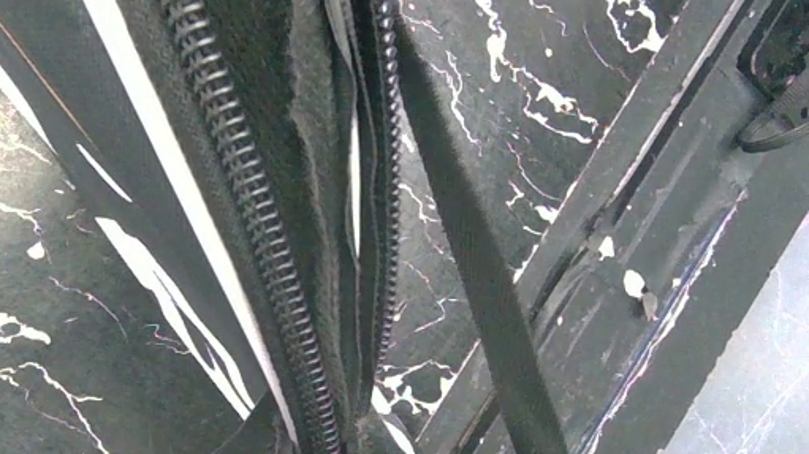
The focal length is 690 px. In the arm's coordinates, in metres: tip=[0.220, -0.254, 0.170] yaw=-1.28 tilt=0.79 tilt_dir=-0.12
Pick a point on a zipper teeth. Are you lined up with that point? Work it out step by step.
Zipper teeth: pixel (247, 196)
Going straight down, the gripper lands at: (190, 304)
Offset right in the image ≈ -0.029 m (measured parallel to the ground, though from here the point appears right of the landing spot)
Offset up in the image ≈ 0.043 m
Image right, in the arm's axes = (cos(yaw), sin(yaw)) = (cos(-1.28), sin(-1.28)) = (0.287, -0.958)
Image up, in the arm's axes = (-sin(yaw), cos(yaw)) = (0.958, 0.287)
Move = offset right * image right + offset up * image up = -0.029 * (0.287, -0.958) + 0.043 * (0.958, 0.287) = (0.033, 0.040) m
New position = tip + move = (0.220, -0.254) + (0.033, 0.040) = (0.253, -0.214) m
Length of the move = sqrt(0.033^2 + 0.040^2) = 0.052 m
Lined up (within 0.02 m)? 0.052 >= 0.02, so no
